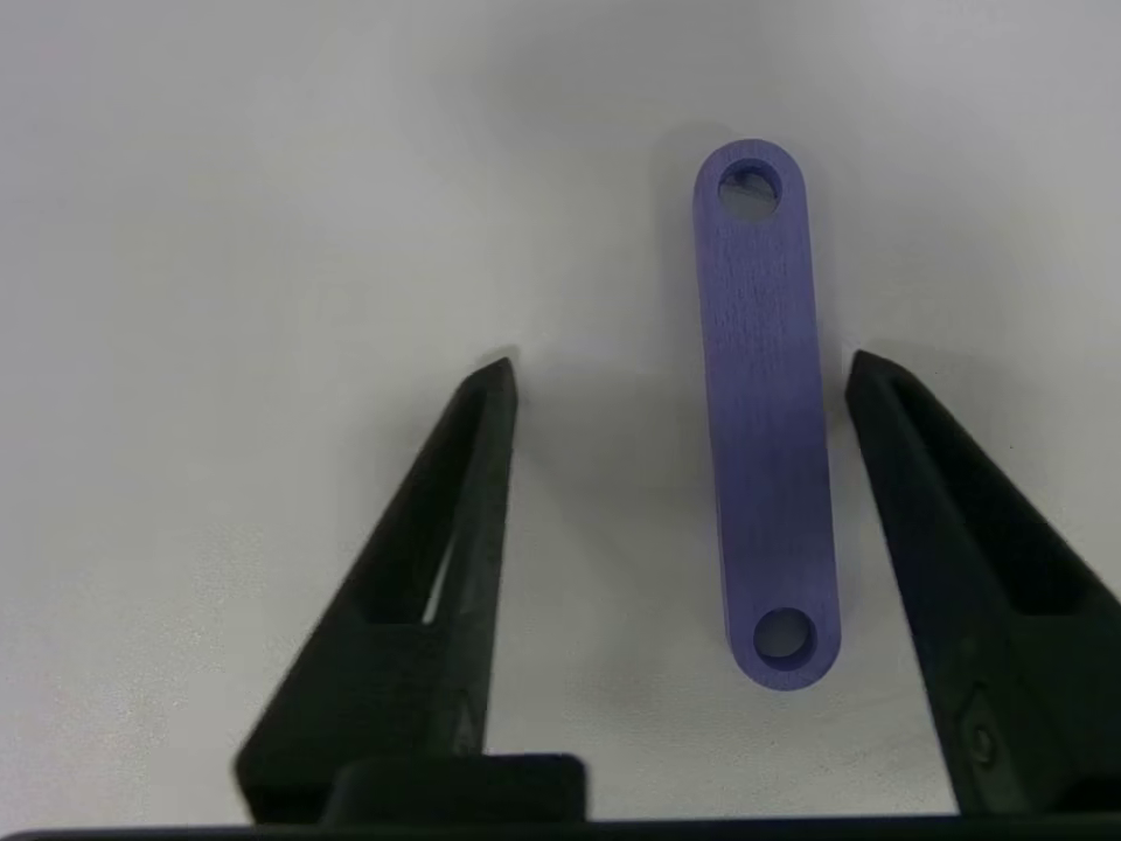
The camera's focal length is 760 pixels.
Q1. I'm about to grab the short purple strip @ (766, 416). How wide is it?
A1. 1.7cm.

Q2. Tell me the actual length of the short purple strip @ (766, 416).
A2. 8.4cm.

Q3. Depth reading at the short purple strip @ (766, 416)?
A3. 11.4cm.

